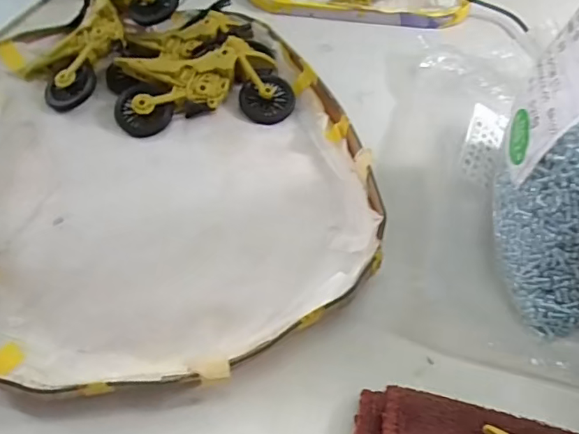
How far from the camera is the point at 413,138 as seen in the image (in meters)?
0.352

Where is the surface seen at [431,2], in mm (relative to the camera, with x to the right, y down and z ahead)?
(123, -187, 452)

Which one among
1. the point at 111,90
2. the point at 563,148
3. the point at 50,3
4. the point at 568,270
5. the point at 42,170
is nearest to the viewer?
the point at 563,148

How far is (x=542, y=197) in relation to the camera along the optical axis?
0.235 meters

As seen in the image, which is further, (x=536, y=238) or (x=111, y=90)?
(x=111, y=90)

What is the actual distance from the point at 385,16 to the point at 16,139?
30.2 centimetres

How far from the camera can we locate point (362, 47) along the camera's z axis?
1.385ft

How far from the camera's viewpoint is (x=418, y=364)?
25.2 centimetres

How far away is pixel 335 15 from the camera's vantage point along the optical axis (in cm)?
44.5

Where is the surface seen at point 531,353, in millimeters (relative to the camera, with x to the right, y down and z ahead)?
(119, 67, 254)

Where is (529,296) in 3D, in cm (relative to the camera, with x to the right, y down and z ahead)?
(11.9, 3.9, 25.8)

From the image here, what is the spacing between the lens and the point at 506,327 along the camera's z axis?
0.260m

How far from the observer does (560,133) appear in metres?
0.219

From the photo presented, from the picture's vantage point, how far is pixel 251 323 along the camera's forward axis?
0.256 meters

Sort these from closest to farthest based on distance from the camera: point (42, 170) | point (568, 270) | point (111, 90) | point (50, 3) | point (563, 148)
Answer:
point (563, 148) → point (568, 270) → point (42, 170) → point (111, 90) → point (50, 3)

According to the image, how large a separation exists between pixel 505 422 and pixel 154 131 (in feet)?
0.875

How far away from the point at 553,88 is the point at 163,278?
0.685 feet

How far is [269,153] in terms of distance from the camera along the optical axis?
1.116 feet

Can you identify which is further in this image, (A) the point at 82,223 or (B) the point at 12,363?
(A) the point at 82,223

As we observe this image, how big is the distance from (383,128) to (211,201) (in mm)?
134

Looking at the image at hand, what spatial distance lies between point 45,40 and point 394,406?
35.3 cm

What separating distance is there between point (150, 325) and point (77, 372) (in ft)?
0.126

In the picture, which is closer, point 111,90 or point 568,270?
point 568,270
